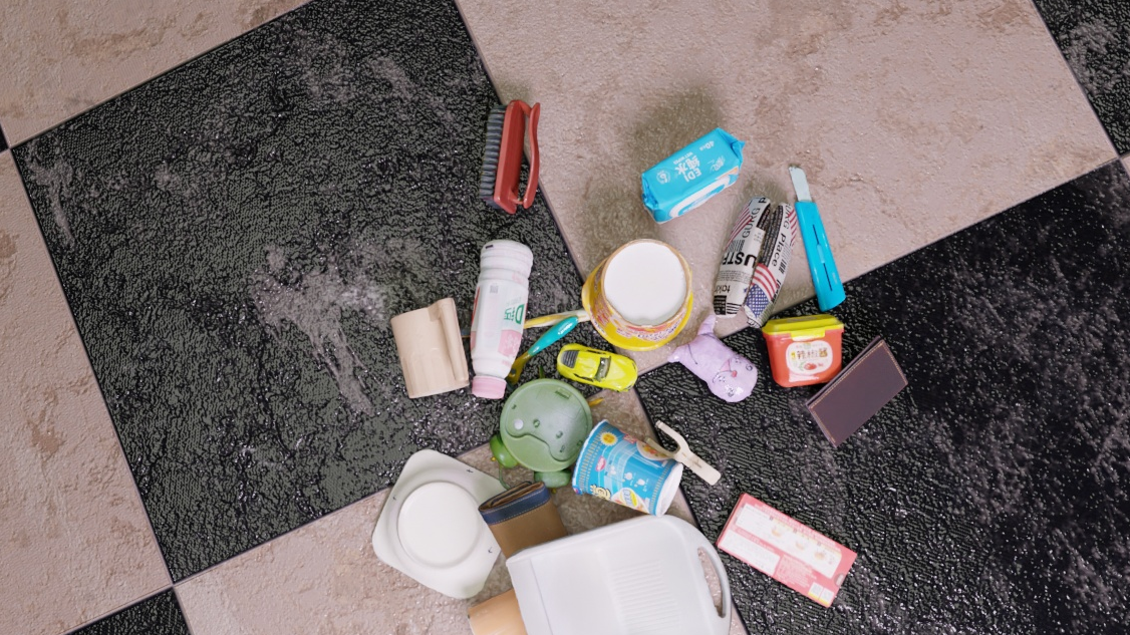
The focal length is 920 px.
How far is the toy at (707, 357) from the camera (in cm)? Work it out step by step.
Edge pixels: (692, 339), (750, 394)
Actual size parallel to the image plane ≈ 10.0 cm
Apparent size = √((750 − 692)² + (394 − 339)²) = 80 px
Depth = focal length × actual size ÷ apparent size = 920 × 10.0 ÷ 80 = 115.0 cm
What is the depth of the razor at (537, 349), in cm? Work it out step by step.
Edge pixels: (506, 380), (574, 315)
Actual size parallel to the image plane ≈ 12.1 cm
Apparent size = √((574 − 506)² + (380 − 315)²) = 94 px
Depth = focal length × actual size ÷ apparent size = 920 × 12.1 ÷ 94 = 118.4 cm
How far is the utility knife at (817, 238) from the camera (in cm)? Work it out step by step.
Edge pixels: (798, 166), (834, 308)
Actual size parallel to the image plane ≈ 18.5 cm
Apparent size = √((834 − 798)² + (308 − 166)²) = 146 px
Depth = focal length × actual size ÷ apparent size = 920 × 18.5 ÷ 146 = 116.6 cm
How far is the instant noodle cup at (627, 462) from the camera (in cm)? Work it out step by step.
Edge pixels: (580, 452), (675, 495)
Actual size parallel to the image plane ≈ 12.7 cm
Apparent size = √((675 − 580)² + (495 − 452)²) = 104 px
Depth = focal length × actual size ÷ apparent size = 920 × 12.7 ÷ 104 = 112.3 cm
